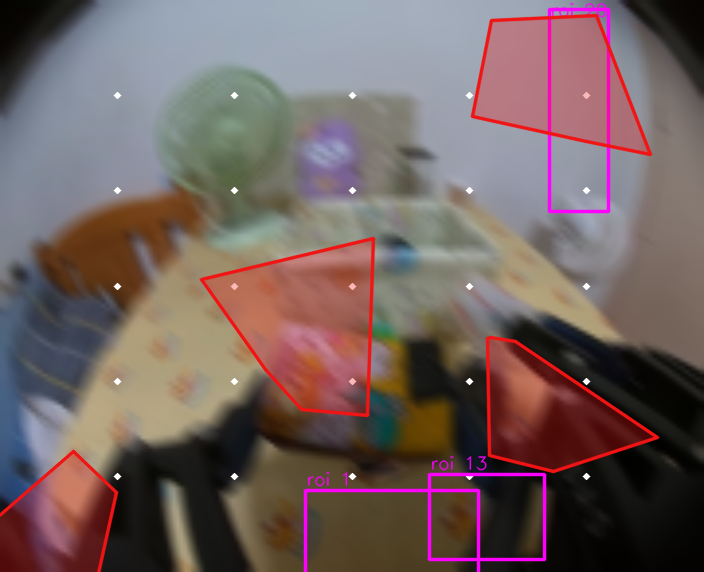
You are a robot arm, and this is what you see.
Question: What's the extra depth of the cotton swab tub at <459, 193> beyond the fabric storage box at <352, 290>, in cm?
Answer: 33.4 centimeters

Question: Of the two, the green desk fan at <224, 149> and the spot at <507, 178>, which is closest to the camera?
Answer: the green desk fan at <224, 149>

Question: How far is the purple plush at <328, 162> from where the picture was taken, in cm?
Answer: 51.3 centimeters

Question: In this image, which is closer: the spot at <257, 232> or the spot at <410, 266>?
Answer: the spot at <410, 266>

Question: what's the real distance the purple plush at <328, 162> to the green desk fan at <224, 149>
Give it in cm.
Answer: 25.2 centimeters

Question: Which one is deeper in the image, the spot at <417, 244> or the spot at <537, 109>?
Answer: the spot at <537, 109>

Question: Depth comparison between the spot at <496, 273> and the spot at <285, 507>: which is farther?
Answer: the spot at <496, 273>

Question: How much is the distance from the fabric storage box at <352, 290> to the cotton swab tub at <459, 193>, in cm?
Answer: 48.1 centimeters

